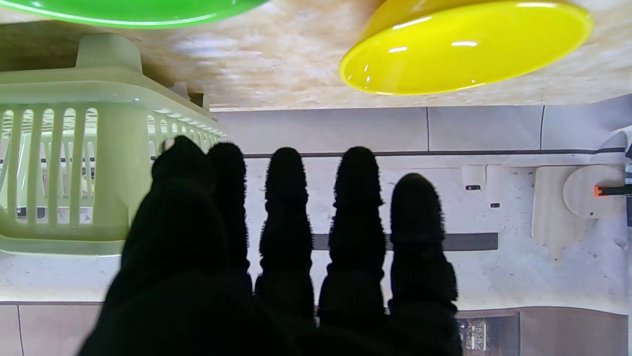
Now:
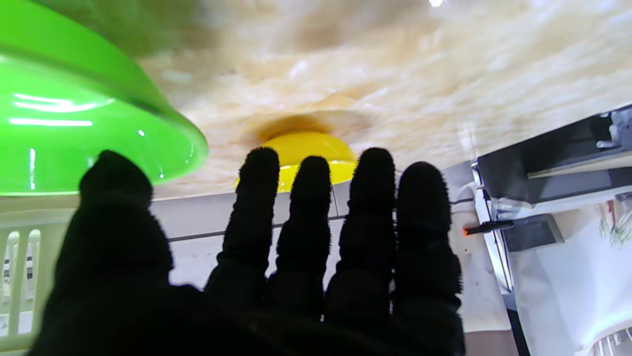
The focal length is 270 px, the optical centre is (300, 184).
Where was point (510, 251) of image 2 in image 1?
[627, 225]
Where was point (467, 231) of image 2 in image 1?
[601, 191]
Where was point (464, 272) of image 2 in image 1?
[581, 241]
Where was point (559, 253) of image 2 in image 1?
out of view
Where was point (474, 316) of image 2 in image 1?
[582, 291]
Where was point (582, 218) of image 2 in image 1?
out of view
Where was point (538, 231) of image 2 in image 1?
out of view
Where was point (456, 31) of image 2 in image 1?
out of view
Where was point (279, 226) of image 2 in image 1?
hidden
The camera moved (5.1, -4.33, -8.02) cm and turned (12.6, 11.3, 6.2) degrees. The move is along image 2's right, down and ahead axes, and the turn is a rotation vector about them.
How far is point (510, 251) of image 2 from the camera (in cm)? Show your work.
Same point in image 1: (627, 225)
Lens distortion: too large to triangulate
Depth by eye ≈ 118.4 cm
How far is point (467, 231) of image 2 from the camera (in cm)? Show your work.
Same point in image 1: (601, 191)
Lens distortion: too large to triangulate
Depth by eye ≈ 69.1 cm
